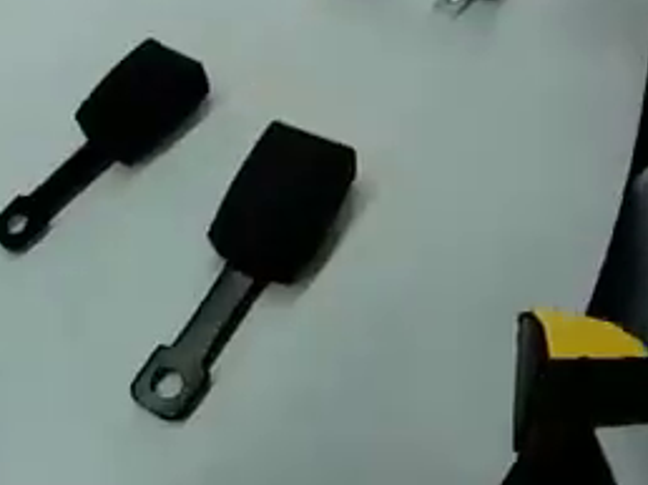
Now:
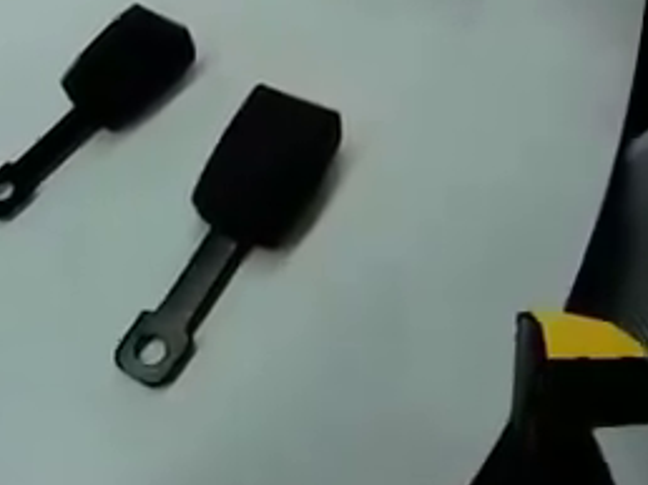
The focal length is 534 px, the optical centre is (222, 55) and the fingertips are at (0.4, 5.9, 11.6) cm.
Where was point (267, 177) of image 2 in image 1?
[282, 214]
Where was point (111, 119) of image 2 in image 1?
[126, 153]
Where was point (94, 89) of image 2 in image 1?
[107, 123]
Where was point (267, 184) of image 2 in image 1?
[282, 221]
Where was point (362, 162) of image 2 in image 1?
[377, 198]
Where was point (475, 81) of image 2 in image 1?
[486, 114]
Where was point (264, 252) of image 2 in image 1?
[280, 288]
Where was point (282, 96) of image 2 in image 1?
[297, 133]
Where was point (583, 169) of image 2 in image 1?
[593, 199]
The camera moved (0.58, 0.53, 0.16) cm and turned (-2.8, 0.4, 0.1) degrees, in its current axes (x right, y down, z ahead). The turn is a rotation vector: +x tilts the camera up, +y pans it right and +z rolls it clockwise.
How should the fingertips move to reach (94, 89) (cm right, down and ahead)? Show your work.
Same point in image 1: (107, 123)
Lens distortion: too large to triangulate
Estimated depth ≈ 29.5 cm
Right of the camera ≈ -7.3 cm
Down from the camera ≈ 1.9 cm
From the fingertips = (right, down, depth) − fingertips = (-7.3, 1.9, 29.5) − (0.4, 5.9, 11.6) = (-7.7, -4.0, 17.9) cm
If I closed now, would that point be between the fingertips? no
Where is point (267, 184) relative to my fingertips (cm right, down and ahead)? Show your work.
Same point in image 1: (282, 221)
Lens distortion: too large to triangulate
Estimated depth ≈ 23.5 cm
Right of the camera = (x − centre x) × depth / focal length = (267 − 222) × 23.5 / 534 = 2.0 cm
Down from the camera = (y − centre y) × depth / focal length = (184 − 55) × 23.5 / 534 = 5.7 cm
From the fingertips = (right, down, depth) − fingertips = (2.0, 5.7, 23.5) − (0.4, 5.9, 11.6) = (1.6, -0.2, 11.9) cm
If I closed now, would that point be between the fingertips? no
